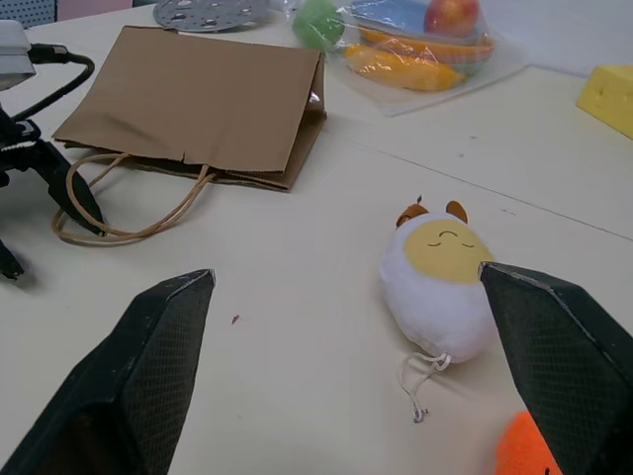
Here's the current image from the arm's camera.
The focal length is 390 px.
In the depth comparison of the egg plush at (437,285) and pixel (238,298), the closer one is the egg plush at (437,285).
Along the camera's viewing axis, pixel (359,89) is 48.1 centimeters out.
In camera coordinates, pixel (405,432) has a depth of 18.1 centimeters.
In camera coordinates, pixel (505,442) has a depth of 17.2 centimeters.
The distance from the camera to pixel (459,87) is 50.3 centimeters.
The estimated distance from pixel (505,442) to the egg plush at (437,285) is 7.4 centimeters.
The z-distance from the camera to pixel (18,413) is 18.1 centimeters.
